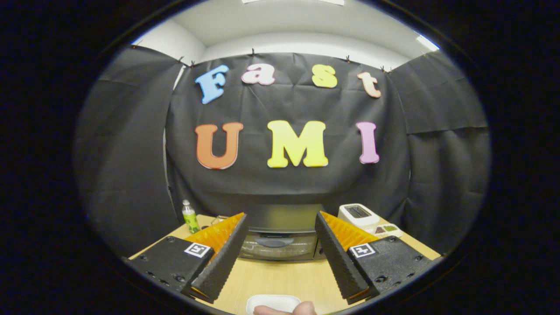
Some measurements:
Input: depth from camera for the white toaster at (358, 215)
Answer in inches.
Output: Around 19.3 in.
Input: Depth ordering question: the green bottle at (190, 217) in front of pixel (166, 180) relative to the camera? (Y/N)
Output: Y.
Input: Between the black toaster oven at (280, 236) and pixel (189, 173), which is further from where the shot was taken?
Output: Pixel (189, 173).
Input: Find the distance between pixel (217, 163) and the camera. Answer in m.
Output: Around 0.782 m.
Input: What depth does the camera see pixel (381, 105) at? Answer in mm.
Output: Around 825 mm.
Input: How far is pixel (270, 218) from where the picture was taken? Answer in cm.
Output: Around 45.3 cm.
